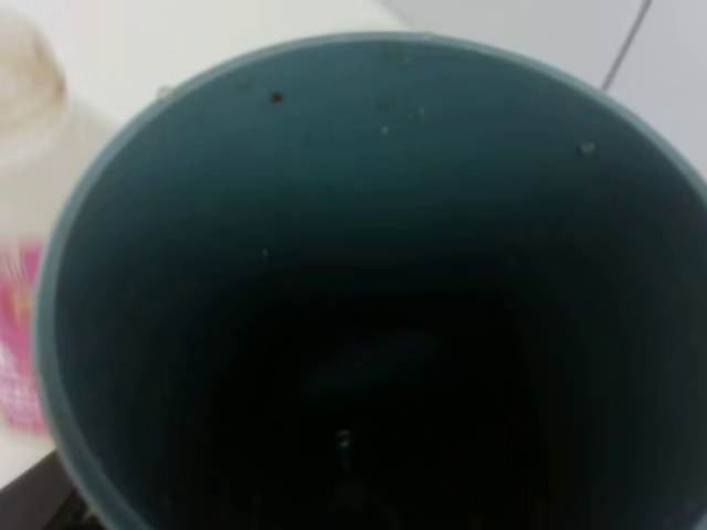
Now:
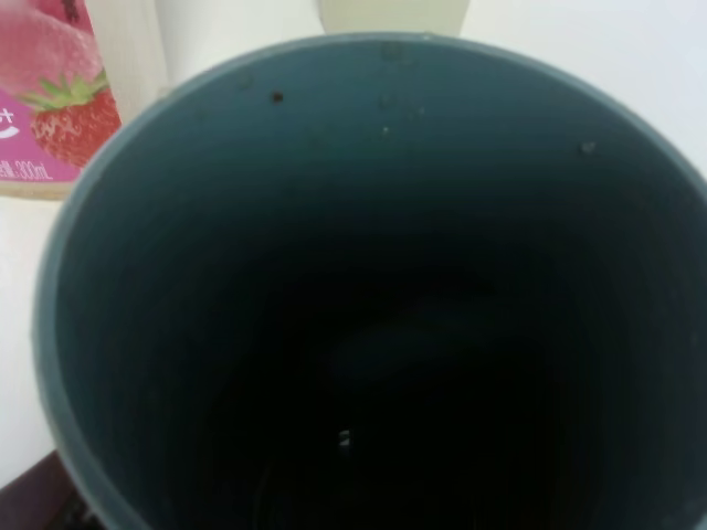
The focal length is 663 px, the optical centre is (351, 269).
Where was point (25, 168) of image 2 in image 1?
hidden
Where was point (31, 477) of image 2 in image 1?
on the gripper
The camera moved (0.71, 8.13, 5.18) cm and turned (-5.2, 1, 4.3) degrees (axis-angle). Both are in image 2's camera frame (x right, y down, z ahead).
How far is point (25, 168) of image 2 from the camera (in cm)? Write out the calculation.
In image 1: hidden, so can't triangulate
Depth by eye ≈ 25.2 cm
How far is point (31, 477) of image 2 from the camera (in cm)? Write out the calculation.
In image 1: it moves with the camera, so can't triangulate
Depth by eye ≈ 8.5 cm
